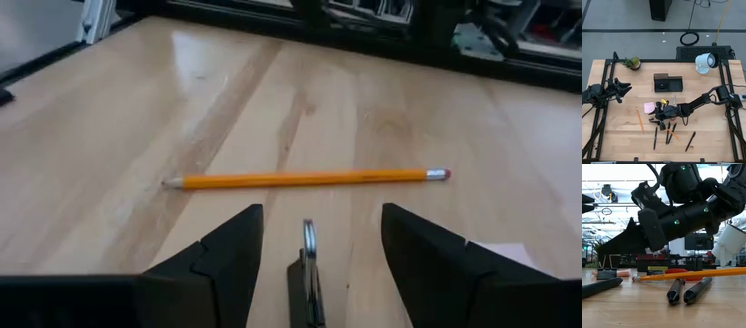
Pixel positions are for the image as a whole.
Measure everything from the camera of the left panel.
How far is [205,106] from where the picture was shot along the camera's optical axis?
0.787 ft

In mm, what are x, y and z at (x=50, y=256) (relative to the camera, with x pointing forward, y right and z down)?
(135, -112, 42)

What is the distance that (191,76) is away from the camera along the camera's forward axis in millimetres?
273

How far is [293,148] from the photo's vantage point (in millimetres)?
212

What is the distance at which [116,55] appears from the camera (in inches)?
11.37

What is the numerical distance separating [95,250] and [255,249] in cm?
9.8

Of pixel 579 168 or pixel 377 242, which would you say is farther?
pixel 579 168

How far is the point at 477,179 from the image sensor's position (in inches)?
8.23

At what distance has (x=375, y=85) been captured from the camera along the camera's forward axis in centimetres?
29.9

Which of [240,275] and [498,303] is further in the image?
[240,275]

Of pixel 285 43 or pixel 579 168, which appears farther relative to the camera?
pixel 285 43

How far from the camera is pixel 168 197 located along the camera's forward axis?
6.61 inches

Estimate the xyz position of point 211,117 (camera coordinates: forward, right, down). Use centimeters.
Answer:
(23.0, -6.3, -3.8)

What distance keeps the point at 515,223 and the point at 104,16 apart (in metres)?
0.416

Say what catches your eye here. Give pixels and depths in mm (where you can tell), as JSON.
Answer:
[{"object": "orange pencil", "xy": [308, 178], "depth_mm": 186}, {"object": "small black binder clip", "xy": [307, 273]}]

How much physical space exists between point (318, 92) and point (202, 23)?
0.207 meters

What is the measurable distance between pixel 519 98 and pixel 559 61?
120 millimetres

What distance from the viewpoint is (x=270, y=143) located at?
213 mm
